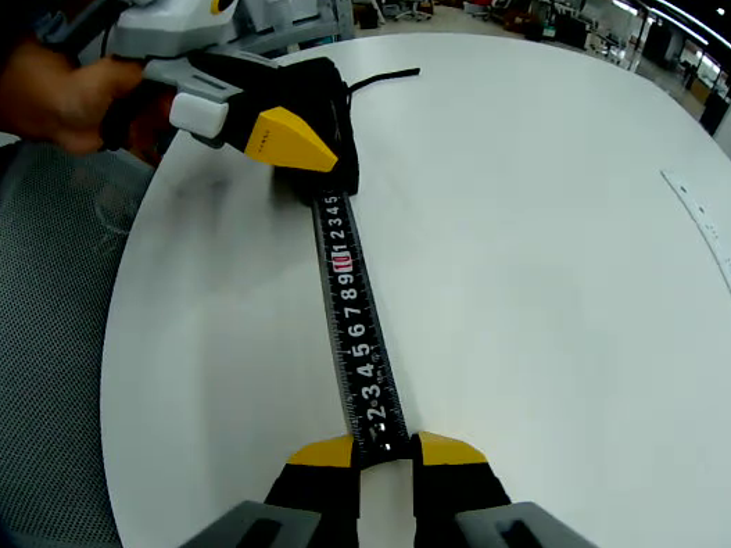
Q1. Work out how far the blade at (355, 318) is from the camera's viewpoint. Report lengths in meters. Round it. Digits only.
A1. 0.13

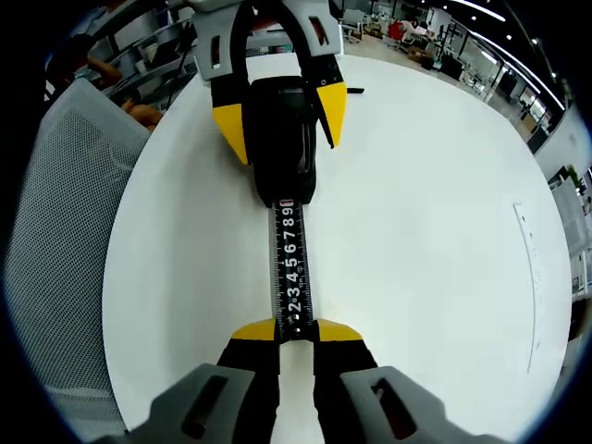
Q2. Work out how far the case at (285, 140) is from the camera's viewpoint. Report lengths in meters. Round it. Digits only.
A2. 0.11

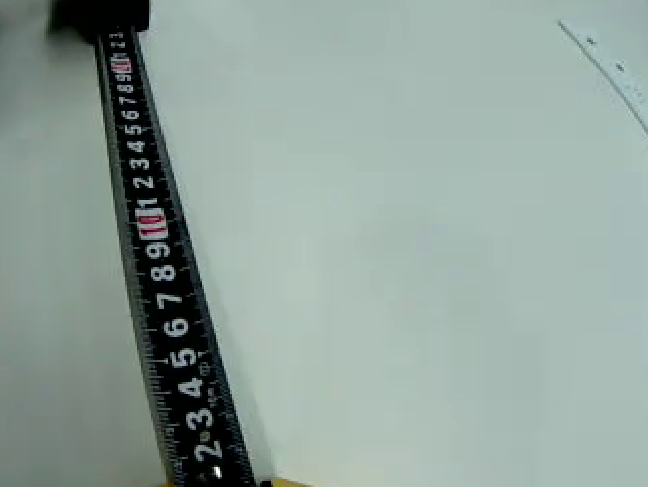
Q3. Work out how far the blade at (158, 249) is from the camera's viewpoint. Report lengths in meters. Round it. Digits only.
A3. 0.13

